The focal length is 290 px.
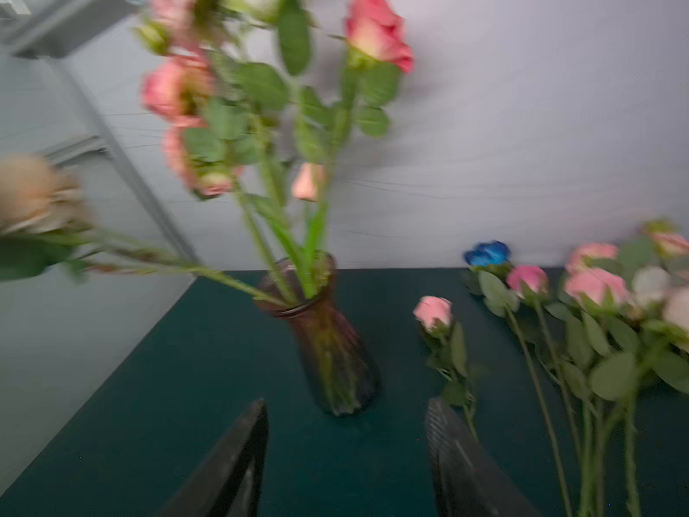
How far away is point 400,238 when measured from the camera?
59.1 centimetres

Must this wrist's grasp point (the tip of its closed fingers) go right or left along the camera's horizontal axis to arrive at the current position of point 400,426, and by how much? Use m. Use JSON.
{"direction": "right", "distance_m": 0.075}

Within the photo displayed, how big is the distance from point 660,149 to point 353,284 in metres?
0.509

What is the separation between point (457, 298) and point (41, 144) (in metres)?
0.841

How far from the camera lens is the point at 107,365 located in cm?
65.7

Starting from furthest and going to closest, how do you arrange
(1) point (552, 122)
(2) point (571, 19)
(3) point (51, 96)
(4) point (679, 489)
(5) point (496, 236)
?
(3) point (51, 96) > (5) point (496, 236) > (1) point (552, 122) > (2) point (571, 19) > (4) point (679, 489)

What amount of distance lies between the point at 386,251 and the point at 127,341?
2.105ft

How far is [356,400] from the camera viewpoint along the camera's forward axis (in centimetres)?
40.0

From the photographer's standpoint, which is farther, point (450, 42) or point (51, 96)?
point (51, 96)

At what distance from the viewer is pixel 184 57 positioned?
0.930 feet

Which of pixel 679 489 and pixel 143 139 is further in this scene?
pixel 143 139

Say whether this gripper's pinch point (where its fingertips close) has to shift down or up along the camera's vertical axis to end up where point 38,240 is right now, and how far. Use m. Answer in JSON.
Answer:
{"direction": "up", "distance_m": 0.060}

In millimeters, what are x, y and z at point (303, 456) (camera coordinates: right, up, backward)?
(-54, -248, -395)

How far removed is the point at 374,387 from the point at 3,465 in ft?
2.164

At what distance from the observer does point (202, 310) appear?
71.9 cm

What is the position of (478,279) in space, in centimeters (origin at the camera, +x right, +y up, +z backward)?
(24.0, -3.5, -51.9)

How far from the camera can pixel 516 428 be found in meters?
0.347

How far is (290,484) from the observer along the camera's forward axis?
1.227ft

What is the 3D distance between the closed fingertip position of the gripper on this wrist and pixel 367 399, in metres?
0.336

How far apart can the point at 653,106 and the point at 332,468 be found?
0.594 metres

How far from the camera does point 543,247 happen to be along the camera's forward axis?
513 mm

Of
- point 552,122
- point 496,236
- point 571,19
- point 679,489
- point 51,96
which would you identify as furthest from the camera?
point 51,96

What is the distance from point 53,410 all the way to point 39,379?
0.213 ft

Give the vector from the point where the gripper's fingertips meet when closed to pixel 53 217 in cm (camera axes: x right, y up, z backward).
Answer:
(-20.1, 7.5, -10.5)

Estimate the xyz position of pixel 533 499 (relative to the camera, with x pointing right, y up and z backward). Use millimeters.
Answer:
(192, -228, -298)

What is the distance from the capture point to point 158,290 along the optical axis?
0.765 m

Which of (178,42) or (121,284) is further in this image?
(121,284)
